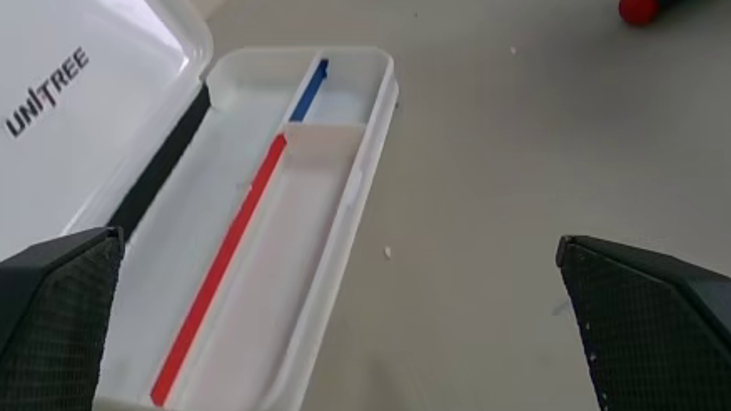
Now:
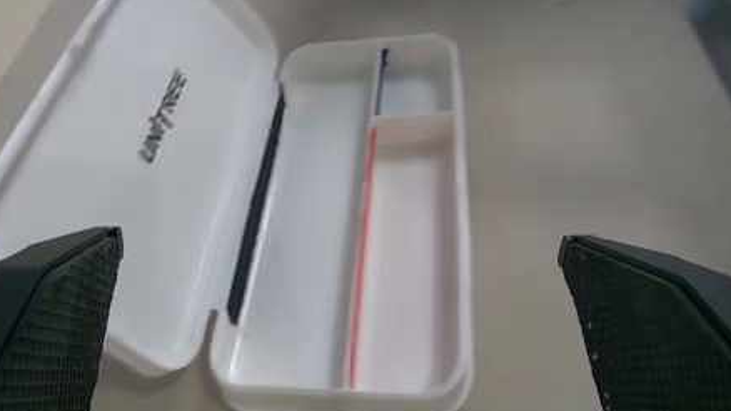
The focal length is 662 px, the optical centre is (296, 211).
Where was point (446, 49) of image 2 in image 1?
[385, 63]
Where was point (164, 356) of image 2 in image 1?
out of view
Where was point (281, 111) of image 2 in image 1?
[202, 111]
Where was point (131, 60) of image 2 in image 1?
[17, 28]
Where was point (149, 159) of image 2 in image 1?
[15, 131]
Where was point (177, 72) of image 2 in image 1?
[79, 51]
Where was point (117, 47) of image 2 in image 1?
[3, 12]
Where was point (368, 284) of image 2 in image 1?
[224, 296]
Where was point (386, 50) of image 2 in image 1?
[326, 61]
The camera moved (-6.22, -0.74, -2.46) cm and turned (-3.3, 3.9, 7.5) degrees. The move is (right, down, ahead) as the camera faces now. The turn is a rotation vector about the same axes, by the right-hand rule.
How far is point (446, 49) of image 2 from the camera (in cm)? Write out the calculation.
Same point in image 1: (385, 63)
Lens distortion: small
With the camera's turn undone = (385, 63) rotated by (3.3, -3.9, -7.5) degrees = (318, 16)
Parallax in x = 318 - 446 = -128 px
Pixels from centre = 318 - 296 = 22 px
Depth = (focal length * move right - pixels from centre * move ahead) / parallax = (662 * (-6.22) - 22 * (-2.46)) / (-128) = (-4117.64 - (-54.12)) / (-128) = -4063.52 / (-128) = 31.7 cm
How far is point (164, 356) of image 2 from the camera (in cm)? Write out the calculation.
Same point in image 1: out of view, so can't triangulate
Depth ~ 21.1 cm
